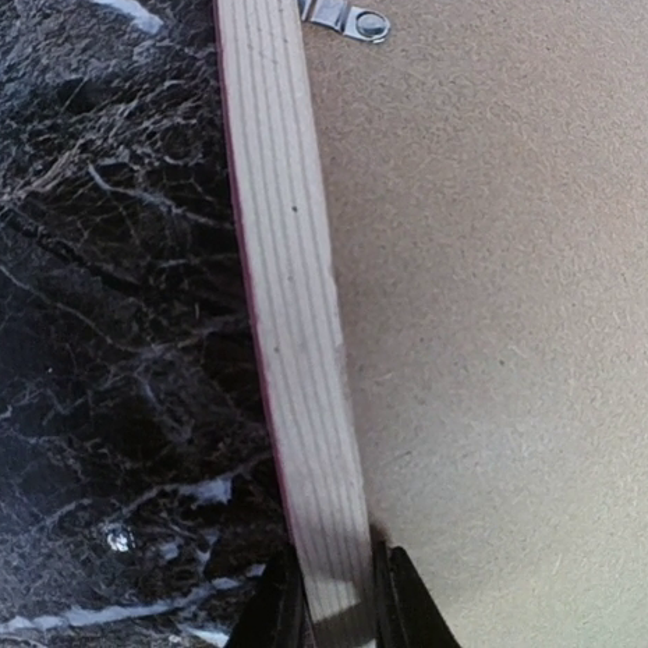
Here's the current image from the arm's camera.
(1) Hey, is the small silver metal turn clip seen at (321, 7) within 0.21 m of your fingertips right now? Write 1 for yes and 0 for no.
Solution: 1
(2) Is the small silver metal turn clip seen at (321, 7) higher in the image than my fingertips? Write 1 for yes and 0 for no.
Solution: 1
